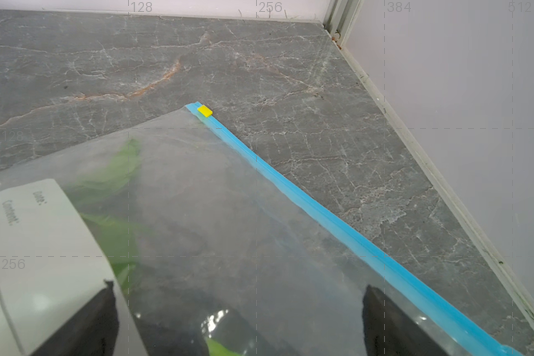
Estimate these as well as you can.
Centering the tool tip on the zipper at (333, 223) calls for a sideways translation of 7.4 cm right.
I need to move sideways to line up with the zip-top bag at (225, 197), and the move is 0.8 cm left.
